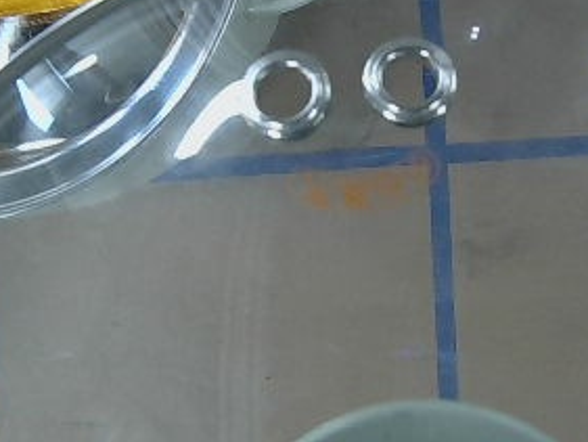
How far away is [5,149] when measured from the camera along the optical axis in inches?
8.92

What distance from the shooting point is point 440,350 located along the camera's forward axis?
47.6 cm

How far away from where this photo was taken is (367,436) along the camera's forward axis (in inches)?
6.14

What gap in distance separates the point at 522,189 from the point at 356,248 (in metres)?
0.085

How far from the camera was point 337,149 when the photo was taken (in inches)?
17.64

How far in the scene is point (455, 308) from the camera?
474mm

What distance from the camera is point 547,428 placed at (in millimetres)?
477

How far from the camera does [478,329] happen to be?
0.474 metres

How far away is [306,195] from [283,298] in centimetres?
4.9

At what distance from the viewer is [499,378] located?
0.477 metres

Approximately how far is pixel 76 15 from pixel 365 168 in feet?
0.864

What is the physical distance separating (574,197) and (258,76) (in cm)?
25.9

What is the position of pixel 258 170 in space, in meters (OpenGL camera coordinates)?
(-0.014, 0.020, -0.386)

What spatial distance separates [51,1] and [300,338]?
0.188m

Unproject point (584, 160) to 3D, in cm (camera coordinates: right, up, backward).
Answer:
(13.9, 2.9, -45.4)

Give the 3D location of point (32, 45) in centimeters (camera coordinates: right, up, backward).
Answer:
(-5.5, 3.7, -20.8)

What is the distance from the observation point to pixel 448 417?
0.509 feet
